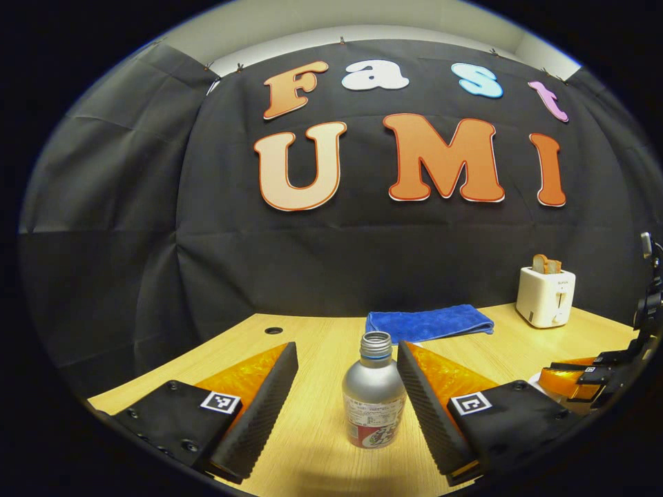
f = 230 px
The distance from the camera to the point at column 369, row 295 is 52.0 cm.
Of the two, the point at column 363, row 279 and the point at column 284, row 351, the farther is the point at column 363, row 279.
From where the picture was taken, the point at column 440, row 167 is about 43.4 cm away.
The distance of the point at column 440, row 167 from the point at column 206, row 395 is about 55.9 cm.
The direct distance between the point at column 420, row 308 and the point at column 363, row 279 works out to 17.2 cm.
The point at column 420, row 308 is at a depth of 50.7 cm.
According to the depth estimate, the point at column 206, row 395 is 6.2 cm from the camera.
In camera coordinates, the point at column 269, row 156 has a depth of 52.0 cm.
